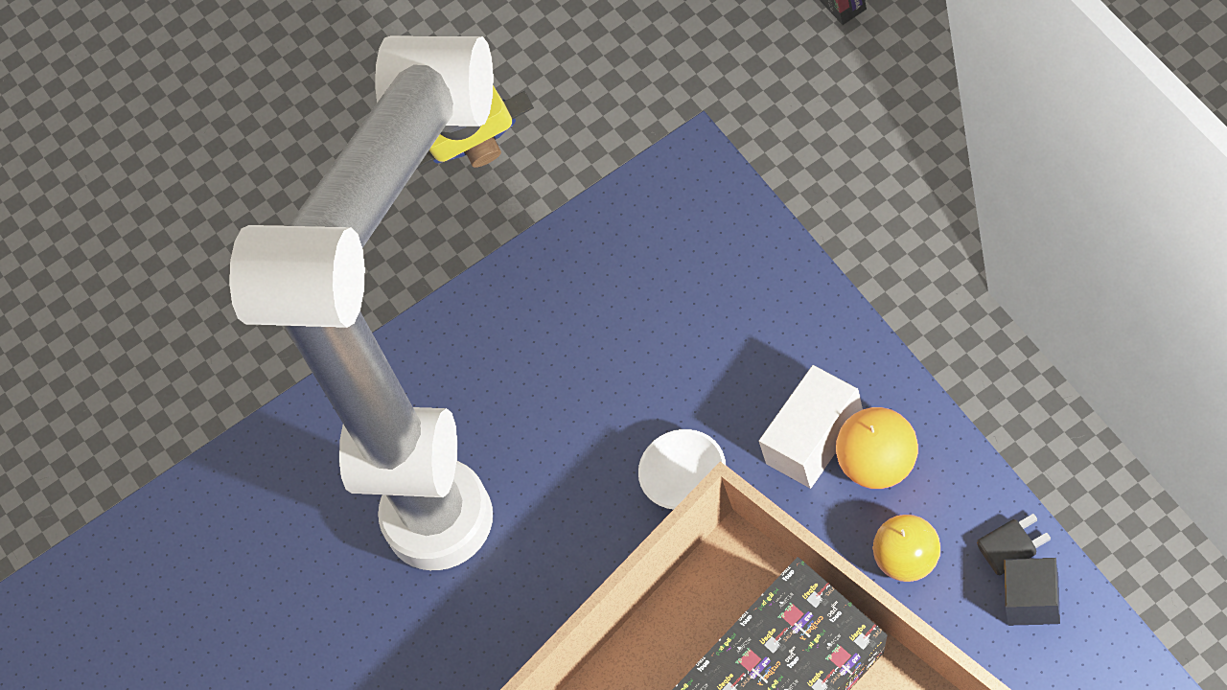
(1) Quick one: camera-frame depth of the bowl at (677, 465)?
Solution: Approximately 2.60 metres
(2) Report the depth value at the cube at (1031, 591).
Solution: Approximately 2.43 metres
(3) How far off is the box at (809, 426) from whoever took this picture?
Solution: Approximately 2.54 metres
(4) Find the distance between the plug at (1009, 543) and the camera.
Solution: Approximately 2.49 metres
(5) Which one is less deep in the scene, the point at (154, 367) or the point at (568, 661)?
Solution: The point at (568, 661)
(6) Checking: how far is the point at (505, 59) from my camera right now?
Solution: Approximately 3.77 metres
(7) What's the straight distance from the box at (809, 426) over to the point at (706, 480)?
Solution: Approximately 0.11 metres
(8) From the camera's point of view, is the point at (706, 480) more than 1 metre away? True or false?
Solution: True
